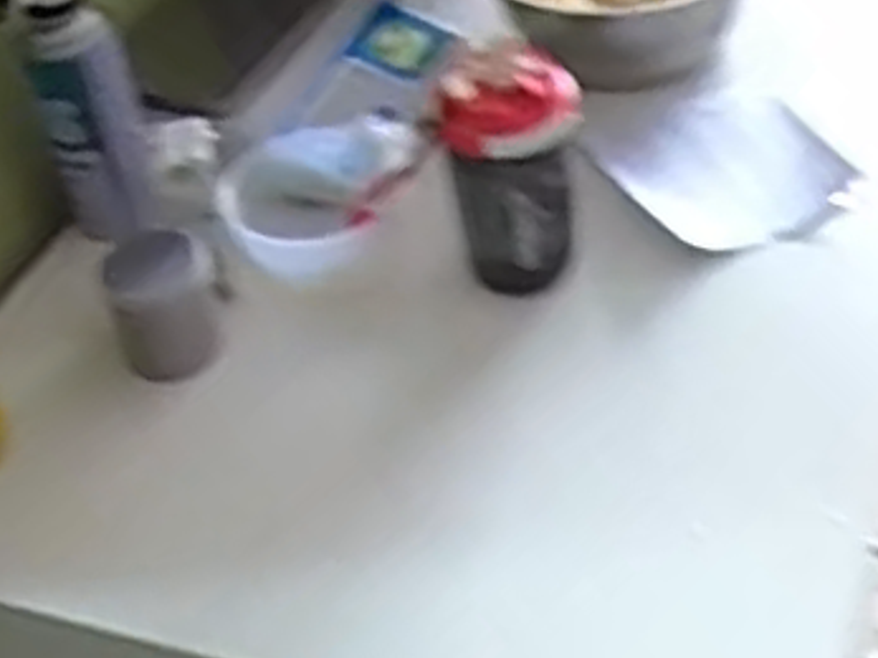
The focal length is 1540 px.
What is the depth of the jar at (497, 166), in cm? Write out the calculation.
Opposite edges: (507, 39), (507, 295)
Actual size ~ 16.6 cm
Apparent size = 295 - 39 = 256 px
Distance = focal length * actual size / apparent size = 1540 * 16.6 / 256 = 99.9 cm
